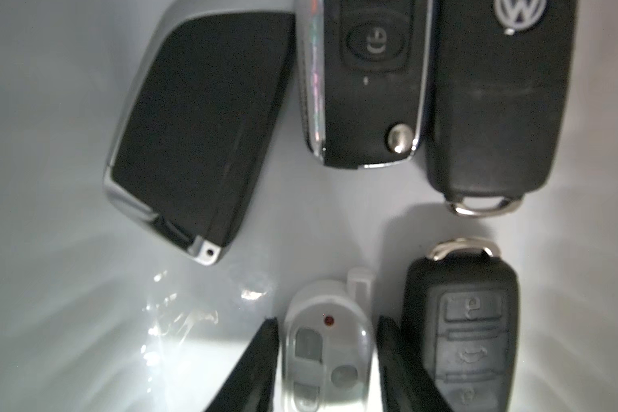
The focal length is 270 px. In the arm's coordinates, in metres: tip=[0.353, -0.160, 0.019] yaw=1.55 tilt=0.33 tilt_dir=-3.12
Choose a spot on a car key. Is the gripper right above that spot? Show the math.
Car key: pixel (329, 358)
Where the gripper would land: (333, 331)
Offset right in the picture: about -0.001 m
Offset up in the picture: about 0.003 m
Picture right, in the arm's axes = (cos(yaw), sin(yaw)) = (cos(1.55), sin(1.55)) = (0.021, 1.000)
Picture up, in the arm's axes = (-sin(yaw), cos(yaw)) = (-1.000, 0.021)
Move = offset right * picture right + offset up * picture up = -0.001 * (0.021, 1.000) + 0.003 * (-1.000, 0.021) = (-0.003, -0.001) m
New position = tip + move = (0.353, -0.160) + (-0.003, -0.001) = (0.350, -0.161) m
Length of the move = sqrt((-0.003)^2 + (-0.001)^2) = 0.003 m
Lined up (within 0.02 m)? 0.003 < 0.02, so yes
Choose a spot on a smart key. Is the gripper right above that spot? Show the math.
Smart key: pixel (202, 133)
Where the gripper would land: (333, 331)
Offset right in the picture: about -0.035 m
Offset up in the picture: about 0.065 m
Picture right, in the arm's axes = (cos(yaw), sin(yaw)) = (cos(1.55), sin(1.55)) = (0.021, 1.000)
Picture up, in the arm's axes = (-sin(yaw), cos(yaw)) = (-1.000, 0.021)
Move = offset right * picture right + offset up * picture up = -0.035 * (0.021, 1.000) + 0.065 * (-1.000, 0.021) = (-0.066, -0.034) m
New position = tip + move = (0.353, -0.160) + (-0.066, -0.034) = (0.287, -0.194) m
Length of the move = sqrt((-0.066)^2 + (-0.034)^2) = 0.074 m
Lined up (within 0.02 m)? 0.074 >= 0.02, so no
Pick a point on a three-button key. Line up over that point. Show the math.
Three-button key: pixel (460, 337)
Where the gripper would land: (333, 331)
Offset right in the picture: about 0.038 m
Offset up in the picture: about 0.009 m (measured in the arm's xy plane; from this camera angle, the point appears below the landing spot)
Picture right, in the arm's axes = (cos(yaw), sin(yaw)) = (cos(1.55), sin(1.55)) = (0.021, 1.000)
Picture up, in the arm's axes = (-sin(yaw), cos(yaw)) = (-1.000, 0.021)
Move = offset right * picture right + offset up * picture up = 0.038 * (0.021, 1.000) + 0.009 * (-1.000, 0.021) = (-0.008, 0.038) m
New position = tip + move = (0.353, -0.160) + (-0.008, 0.038) = (0.345, -0.122) m
Length of the move = sqrt((-0.008)^2 + 0.038^2) = 0.039 m
Lined up before the move (within 0.02 m)? 0.039 >= 0.02, so no
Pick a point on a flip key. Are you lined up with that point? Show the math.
Flip key: pixel (364, 50)
Where the gripper would land: (333, 331)
Offset right in the picture: about 0.008 m
Offset up in the picture: about 0.083 m
Picture right, in the arm's axes = (cos(yaw), sin(yaw)) = (cos(1.55), sin(1.55)) = (0.021, 1.000)
Picture up, in the arm's axes = (-sin(yaw), cos(yaw)) = (-1.000, 0.021)
Move = offset right * picture right + offset up * picture up = 0.008 * (0.021, 1.000) + 0.083 * (-1.000, 0.021) = (-0.083, 0.010) m
New position = tip + move = (0.353, -0.160) + (-0.083, 0.010) = (0.270, -0.150) m
Length of the move = sqrt((-0.083)^2 + 0.010^2) = 0.084 m
Lined up (within 0.02 m)? 0.084 >= 0.02, so no
